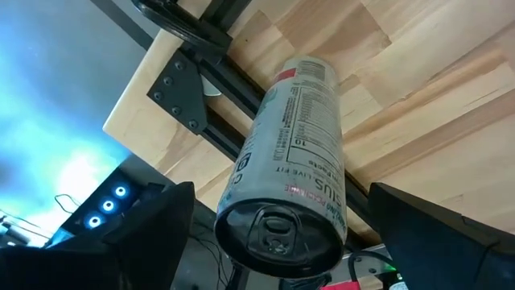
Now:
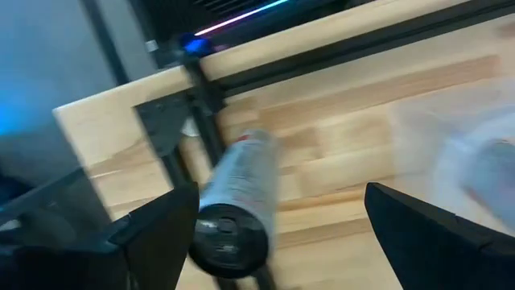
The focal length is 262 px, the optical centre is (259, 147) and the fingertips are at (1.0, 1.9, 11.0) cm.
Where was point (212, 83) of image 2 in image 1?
[201, 21]
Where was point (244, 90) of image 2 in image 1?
[241, 8]
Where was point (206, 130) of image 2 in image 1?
[228, 82]
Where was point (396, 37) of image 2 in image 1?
out of view
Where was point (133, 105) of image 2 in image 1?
[148, 90]
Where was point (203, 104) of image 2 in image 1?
[206, 53]
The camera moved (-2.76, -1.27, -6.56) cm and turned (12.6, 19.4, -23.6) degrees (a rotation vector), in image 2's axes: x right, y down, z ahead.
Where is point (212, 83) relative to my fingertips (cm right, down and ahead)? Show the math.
In image 1: (201, 21)
Lens distortion: small
Corrected for the turn = (201, 21) rotated by (-12.6, -19.4, 23.6) degrees = (157, 46)
Disparity in x = 157 − 212 = -55 px
Pixels from centre = 157 − 259 = -102 px
Depth = (focal length × move right − pixels from centre × move ahead) / disparity = (262 × (-2.76) − (-102) × (-6.56)) / (-55) = (-723.12 − 669.12) / (-55) = -1392.24 / (-55) = 25.3 cm
Right of the camera = (x − centre x) × depth / focal length = (212 − 259) × 25.3 / 262 = -4.5 cm
Down from the camera = (y − centre y) × depth / focal length = (83 − 147) × 25.3 / 262 = -6.2 cm
From the fingertips = (right, down, depth) − fingertips = (-4.5, -6.2, 25.3) − (1.0, 1.9, 11.0) = (-5.5, -8.1, 14.3) cm
Between the fingers? no
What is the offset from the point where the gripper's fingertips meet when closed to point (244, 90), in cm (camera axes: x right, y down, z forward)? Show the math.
In image 1: (241, 8)
Lens distortion: small
Corrected for the turn = (241, 8) rotated by (-12.6, -19.4, 23.6) degrees = (200, 56)
Disparity in x = 200 − 244 = -44 px
Pixels from centre = 200 − 259 = -59 px
Depth = (focal length × move right − pixels from centre × move ahead) / disparity = (262 × (-2.76) − (-59) × (-6.56)) / (-44) = (-723.12 − 387.04) / (-44) = -1110.16 / (-44) = 25.2 cm
Right of the camera = (x − centre x) × depth / focal length = (244 − 259) × 25.2 / 262 = -1.4 cm
Down from the camera = (y − centre y) × depth / focal length = (90 − 147) × 25.2 / 262 = -5.5 cm
From the fingertips = (right, down, depth) − fingertips = (-1.4, -5.5, 25.2) − (1.0, 1.9, 11.0) = (-2.4, -7.4, 14.2) cm
Between the fingers? no
